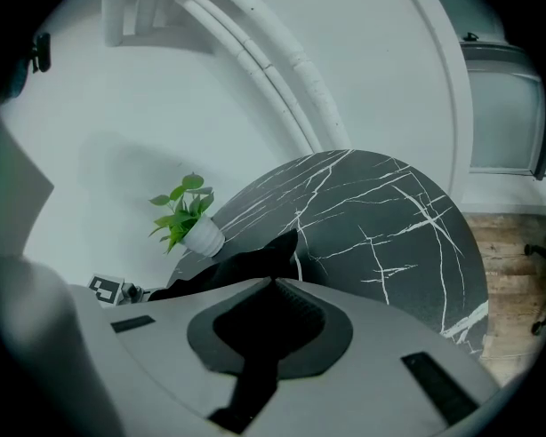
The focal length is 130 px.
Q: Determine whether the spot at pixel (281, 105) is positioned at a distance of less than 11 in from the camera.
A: no
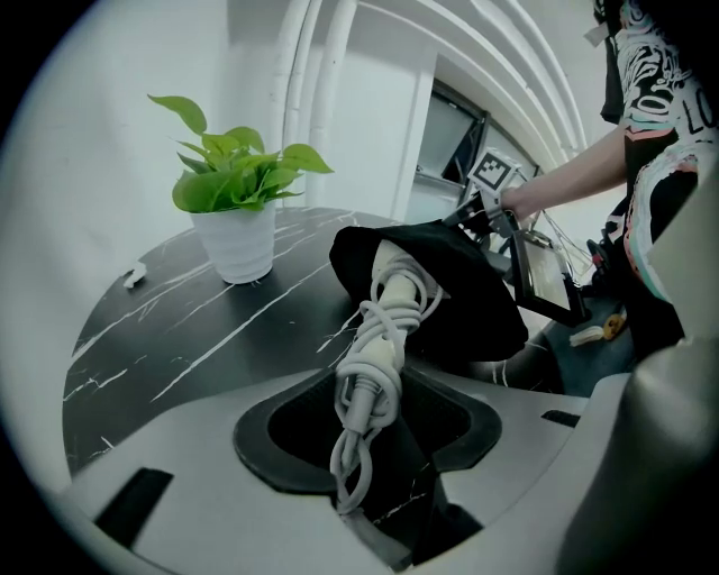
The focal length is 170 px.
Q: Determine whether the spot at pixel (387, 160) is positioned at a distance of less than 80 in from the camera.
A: yes
